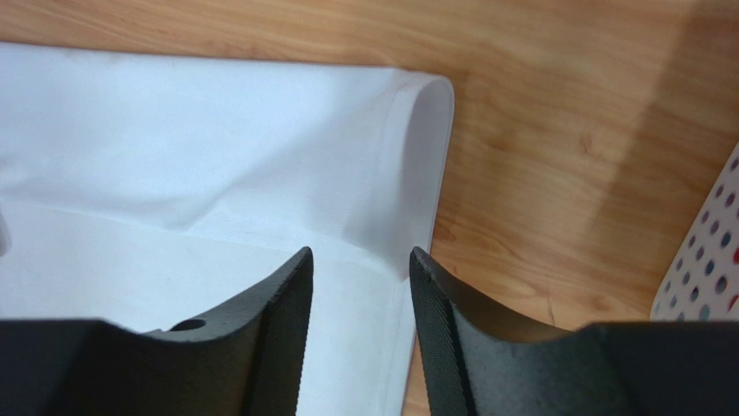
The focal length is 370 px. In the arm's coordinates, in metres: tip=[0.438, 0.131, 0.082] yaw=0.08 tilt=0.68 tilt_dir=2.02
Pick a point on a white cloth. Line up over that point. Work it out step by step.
White cloth: at (191, 165)
Where the gripper would land: (388, 219)
Error right in the image: about -0.137 m
Error up in the image: about 0.020 m
Image right, in the arm's axes = (cos(yaw), sin(yaw)) = (cos(0.08), sin(0.08)) = (0.997, 0.080)
Image up, in the arm's axes = (-sin(yaw), cos(yaw)) = (-0.080, 0.997)
Move = error right * image right + error up * image up = -0.137 * (0.997, 0.080) + 0.020 * (-0.080, 0.997) = (-0.138, 0.009) m
Goal = tip + move = (0.438, 0.131) + (-0.138, 0.009) = (0.300, 0.140) m
Length of the move = sqrt((-0.138)^2 + 0.009^2) = 0.138 m
Lined up before moving (within 0.02 m)? 0.138 >= 0.02, so no
